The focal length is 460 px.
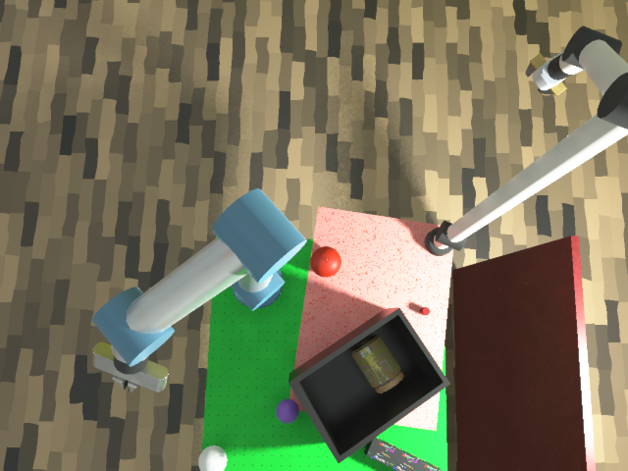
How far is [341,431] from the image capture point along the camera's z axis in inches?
45.13

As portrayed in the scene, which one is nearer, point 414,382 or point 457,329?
point 414,382

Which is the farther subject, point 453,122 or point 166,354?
point 453,122

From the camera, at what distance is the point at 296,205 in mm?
2032

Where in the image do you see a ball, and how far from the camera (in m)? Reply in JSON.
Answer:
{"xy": [212, 459], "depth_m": 1.076}

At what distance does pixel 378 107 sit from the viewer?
2.125 m

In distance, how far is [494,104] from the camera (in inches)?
84.61

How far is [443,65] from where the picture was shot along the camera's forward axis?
217.4 cm

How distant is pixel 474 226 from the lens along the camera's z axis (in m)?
0.982

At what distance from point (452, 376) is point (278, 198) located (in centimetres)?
106.1

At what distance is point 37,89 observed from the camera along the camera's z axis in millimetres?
2078

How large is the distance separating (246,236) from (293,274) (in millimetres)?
558

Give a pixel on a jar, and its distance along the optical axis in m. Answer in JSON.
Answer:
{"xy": [377, 364], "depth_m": 1.104}

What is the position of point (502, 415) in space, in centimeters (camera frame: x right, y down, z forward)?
(60.8, 58.0, 148.3)

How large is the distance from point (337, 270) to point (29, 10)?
203.4cm

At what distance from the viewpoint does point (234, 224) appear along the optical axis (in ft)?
2.223

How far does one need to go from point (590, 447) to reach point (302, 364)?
693 mm

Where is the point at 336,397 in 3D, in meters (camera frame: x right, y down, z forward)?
(0.056, 0.412, 1.168)

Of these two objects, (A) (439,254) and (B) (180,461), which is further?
(B) (180,461)
